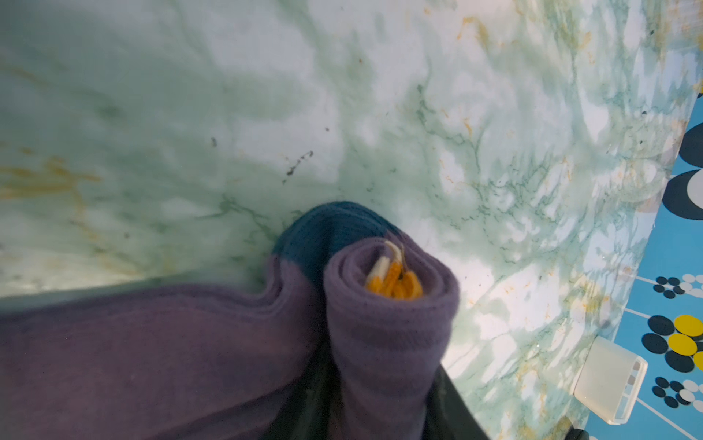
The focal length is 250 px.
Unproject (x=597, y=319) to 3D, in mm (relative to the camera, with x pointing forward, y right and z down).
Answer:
(322, 296, 131)

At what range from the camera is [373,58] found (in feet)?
0.311

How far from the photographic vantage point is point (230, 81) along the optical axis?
73 millimetres

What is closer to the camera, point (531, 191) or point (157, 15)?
point (157, 15)

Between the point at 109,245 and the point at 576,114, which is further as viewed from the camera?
the point at 576,114

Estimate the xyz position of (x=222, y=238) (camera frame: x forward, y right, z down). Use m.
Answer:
(0.080, -0.048, 0.007)

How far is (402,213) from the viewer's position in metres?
0.117

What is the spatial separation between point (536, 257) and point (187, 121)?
0.762ft

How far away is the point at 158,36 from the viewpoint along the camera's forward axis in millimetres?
63

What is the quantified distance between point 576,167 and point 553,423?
30.3 cm

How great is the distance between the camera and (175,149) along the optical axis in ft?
0.228

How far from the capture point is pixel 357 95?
0.094 meters

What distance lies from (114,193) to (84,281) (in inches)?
0.92

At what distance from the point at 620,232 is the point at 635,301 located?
218 mm

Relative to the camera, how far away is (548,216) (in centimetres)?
19.4

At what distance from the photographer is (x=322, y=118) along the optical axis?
0.292ft

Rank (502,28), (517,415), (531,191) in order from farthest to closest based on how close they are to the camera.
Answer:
(517,415)
(531,191)
(502,28)

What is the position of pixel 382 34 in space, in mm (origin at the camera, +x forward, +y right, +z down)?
(95, 4, -65)

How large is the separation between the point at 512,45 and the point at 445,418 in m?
0.165

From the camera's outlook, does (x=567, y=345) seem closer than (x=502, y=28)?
No

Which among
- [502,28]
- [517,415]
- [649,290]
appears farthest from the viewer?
[649,290]

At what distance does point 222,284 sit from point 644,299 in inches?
24.30

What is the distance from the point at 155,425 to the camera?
0.240 ft
